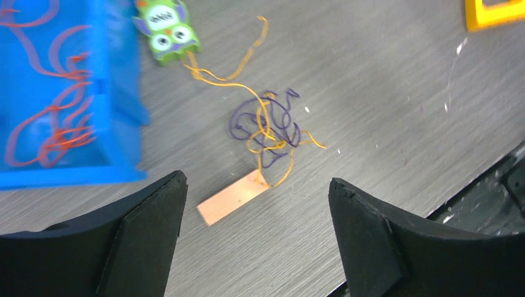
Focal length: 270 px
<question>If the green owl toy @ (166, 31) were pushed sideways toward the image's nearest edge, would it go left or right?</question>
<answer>Left</answer>
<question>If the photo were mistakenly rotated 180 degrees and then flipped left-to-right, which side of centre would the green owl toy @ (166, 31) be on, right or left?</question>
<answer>Left</answer>
